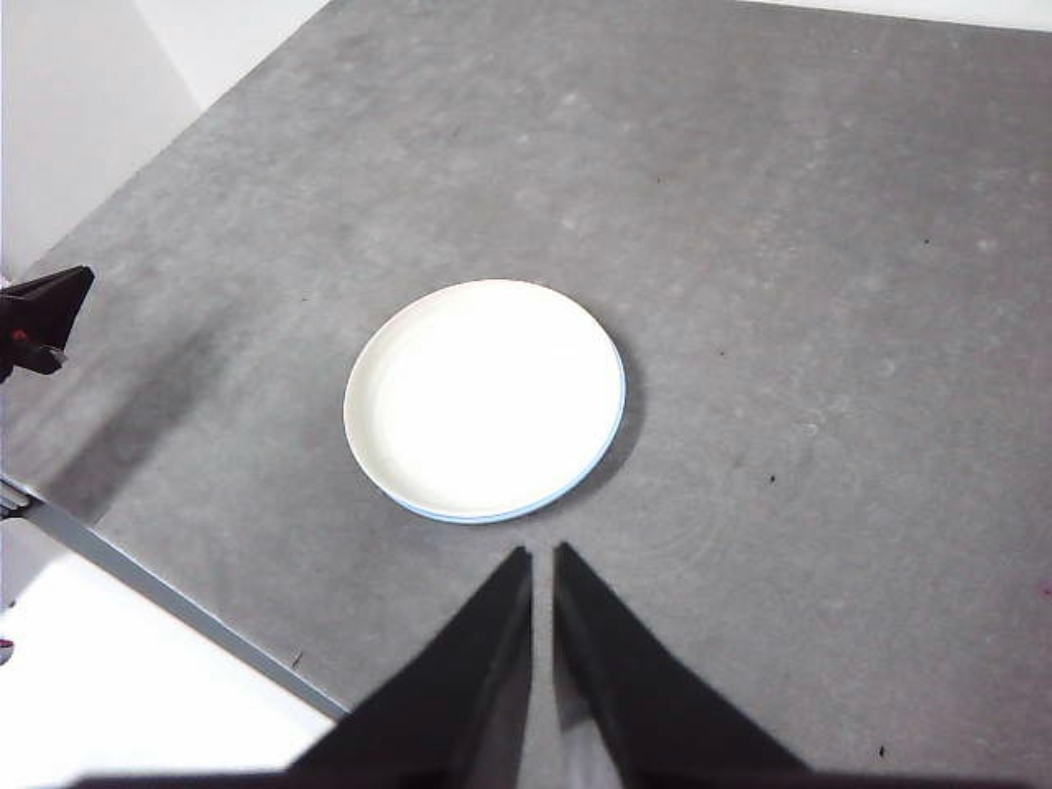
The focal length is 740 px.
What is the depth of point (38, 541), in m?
0.576
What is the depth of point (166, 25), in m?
1.356
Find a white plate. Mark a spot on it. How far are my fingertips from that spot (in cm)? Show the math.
Where the fingertips would meet: at (545, 570), depth ≈ 12.3 cm
White plate: at (484, 403), depth ≈ 55.1 cm
Ahead = object depth - fingertip depth = 55.1 - 12.3 = 42.8 cm
Right of the fingertips ≈ -4.2 cm
Down from the fingertips ≈ -2.1 cm
Straight-line distance = sqrt(ahead^2 + right^2 + down^2) = sqrt(42.8^2 + (-4.2)^2 + (-2.1)^2) = 43.1 cm
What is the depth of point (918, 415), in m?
0.490
